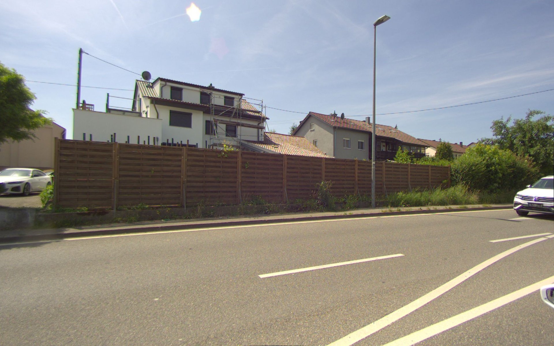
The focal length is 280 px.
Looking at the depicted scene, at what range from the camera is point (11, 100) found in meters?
7.46

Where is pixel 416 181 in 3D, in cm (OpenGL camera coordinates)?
(735, -32, -1518)

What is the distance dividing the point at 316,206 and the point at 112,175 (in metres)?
7.06

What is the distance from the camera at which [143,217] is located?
8164 millimetres

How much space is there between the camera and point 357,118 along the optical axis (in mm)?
44739

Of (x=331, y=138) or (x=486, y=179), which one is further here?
(x=331, y=138)

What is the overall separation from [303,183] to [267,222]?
3370 mm

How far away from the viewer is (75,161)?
7556 millimetres

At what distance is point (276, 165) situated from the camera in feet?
35.4

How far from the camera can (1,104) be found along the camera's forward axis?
749 cm

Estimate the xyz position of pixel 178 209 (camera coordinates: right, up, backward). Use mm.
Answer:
(-3075, -1018, -8700)

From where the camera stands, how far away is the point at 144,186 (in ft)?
27.6

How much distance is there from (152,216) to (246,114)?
20.2 m

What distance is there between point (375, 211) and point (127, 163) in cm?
861

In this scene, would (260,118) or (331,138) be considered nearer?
(260,118)

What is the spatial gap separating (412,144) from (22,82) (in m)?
42.6

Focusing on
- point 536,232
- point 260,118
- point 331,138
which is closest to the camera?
point 536,232

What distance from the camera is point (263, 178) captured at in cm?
1045

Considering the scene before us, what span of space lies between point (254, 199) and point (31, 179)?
1402 centimetres

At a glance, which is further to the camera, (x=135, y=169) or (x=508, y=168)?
(x=508, y=168)

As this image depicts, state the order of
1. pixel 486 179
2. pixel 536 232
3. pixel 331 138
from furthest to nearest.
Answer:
pixel 331 138
pixel 486 179
pixel 536 232

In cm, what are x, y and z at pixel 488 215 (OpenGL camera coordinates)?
(799, -149, -1085)

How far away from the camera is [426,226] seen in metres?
8.25
